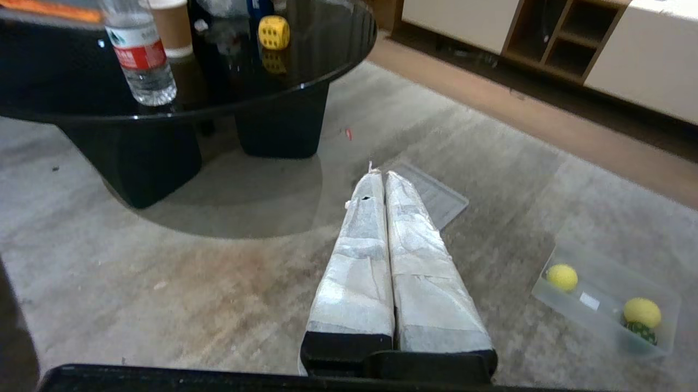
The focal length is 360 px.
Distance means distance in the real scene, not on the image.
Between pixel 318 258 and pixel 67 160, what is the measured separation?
0.894m

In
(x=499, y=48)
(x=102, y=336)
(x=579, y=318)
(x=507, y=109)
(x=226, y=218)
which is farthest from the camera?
(x=499, y=48)

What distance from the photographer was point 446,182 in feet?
3.777

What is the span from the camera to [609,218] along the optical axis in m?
1.084

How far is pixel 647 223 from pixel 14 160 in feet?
6.520

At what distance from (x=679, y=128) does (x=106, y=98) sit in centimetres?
201.7

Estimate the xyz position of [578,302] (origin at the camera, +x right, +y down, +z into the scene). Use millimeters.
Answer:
(537, 233, 824)

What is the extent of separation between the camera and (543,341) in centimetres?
79.2

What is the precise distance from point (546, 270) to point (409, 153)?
1.878ft

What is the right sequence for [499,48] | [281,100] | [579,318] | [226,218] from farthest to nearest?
[499,48], [226,218], [579,318], [281,100]

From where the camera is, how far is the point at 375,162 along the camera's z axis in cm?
119.3

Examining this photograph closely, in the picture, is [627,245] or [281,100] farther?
[627,245]

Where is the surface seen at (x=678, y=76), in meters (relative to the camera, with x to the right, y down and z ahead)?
(1.196, -0.467, 1.275)

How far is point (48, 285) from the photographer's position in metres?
0.816

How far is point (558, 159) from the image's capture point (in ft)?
4.234

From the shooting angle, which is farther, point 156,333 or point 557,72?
point 557,72

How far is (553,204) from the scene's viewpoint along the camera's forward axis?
111.2cm

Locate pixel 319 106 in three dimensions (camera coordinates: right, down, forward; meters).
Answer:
(-0.088, -0.291, 1.053)

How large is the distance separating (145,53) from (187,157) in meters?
0.561

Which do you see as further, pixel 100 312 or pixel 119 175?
pixel 119 175

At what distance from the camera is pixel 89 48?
0.711 meters

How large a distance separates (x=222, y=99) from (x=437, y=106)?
111.5 centimetres

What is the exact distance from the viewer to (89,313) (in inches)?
30.47
